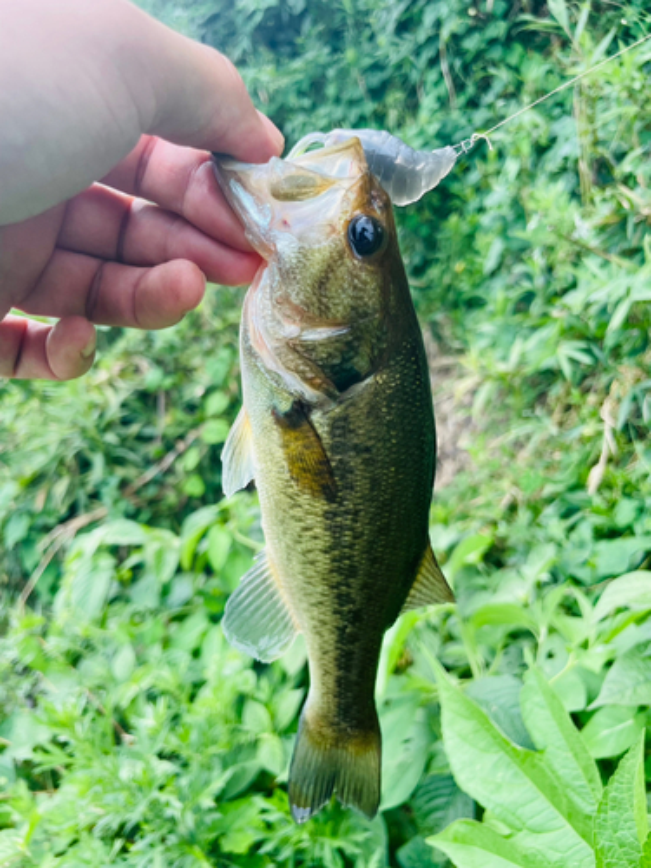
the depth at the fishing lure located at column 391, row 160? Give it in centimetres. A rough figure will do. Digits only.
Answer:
26
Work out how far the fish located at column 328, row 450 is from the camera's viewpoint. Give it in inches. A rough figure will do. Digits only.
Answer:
10
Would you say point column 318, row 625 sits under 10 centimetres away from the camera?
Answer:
No.
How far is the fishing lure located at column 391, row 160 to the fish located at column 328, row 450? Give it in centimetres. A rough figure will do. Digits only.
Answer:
10
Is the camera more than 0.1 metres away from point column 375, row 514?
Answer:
Yes.
